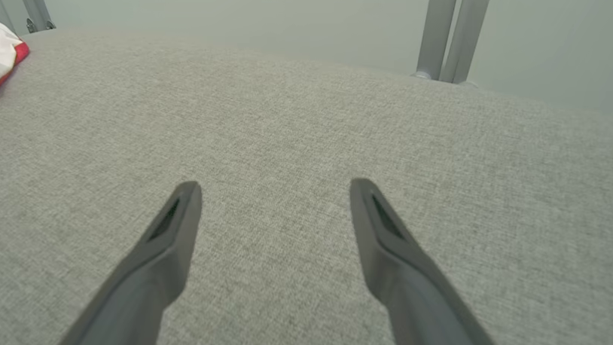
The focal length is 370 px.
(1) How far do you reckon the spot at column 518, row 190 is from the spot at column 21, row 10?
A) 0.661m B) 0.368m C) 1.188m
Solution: C
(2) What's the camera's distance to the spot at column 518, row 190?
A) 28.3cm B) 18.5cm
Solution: B
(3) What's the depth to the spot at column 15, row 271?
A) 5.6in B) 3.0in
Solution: A
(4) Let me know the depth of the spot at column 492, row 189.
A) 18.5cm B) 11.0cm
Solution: A
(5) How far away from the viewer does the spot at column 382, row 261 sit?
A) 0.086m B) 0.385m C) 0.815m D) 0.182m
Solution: A
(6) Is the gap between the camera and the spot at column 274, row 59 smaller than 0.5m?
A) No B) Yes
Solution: B
